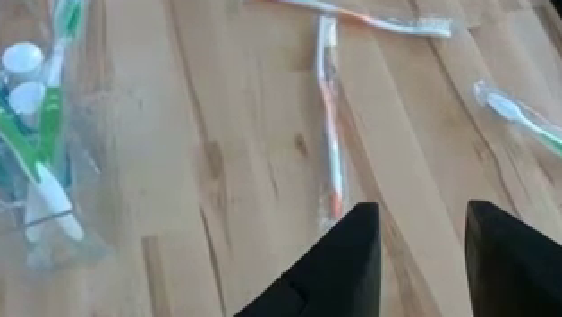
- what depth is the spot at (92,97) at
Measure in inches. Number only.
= 19
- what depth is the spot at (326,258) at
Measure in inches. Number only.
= 3
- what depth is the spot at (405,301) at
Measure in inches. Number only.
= 16
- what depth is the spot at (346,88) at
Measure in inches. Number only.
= 19
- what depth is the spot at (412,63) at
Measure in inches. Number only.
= 20
